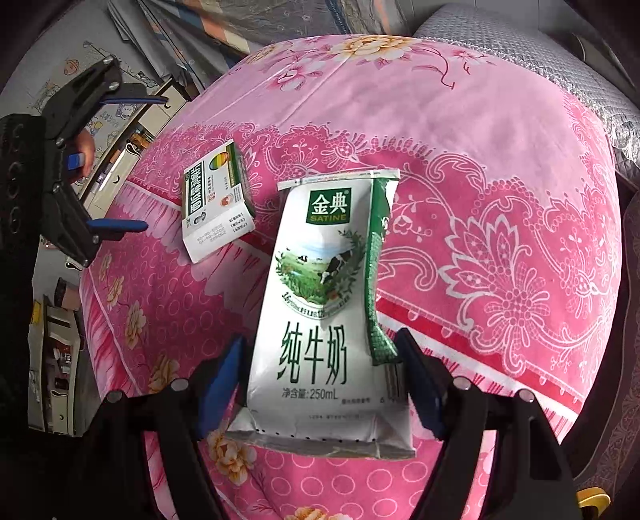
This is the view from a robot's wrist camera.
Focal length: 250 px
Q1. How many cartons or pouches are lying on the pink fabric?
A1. There are two of them.

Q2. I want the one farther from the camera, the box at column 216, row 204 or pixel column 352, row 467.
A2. The box at column 216, row 204 is deeper.

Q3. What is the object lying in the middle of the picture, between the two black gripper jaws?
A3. It is a white and green pouch of milk.

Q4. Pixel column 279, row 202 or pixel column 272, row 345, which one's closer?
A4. Pixel column 272, row 345 is nearer.

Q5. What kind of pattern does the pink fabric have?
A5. It has a pattern of flowers and lacy swirls.

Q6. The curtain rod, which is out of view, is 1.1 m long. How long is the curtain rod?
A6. 1.1 m long

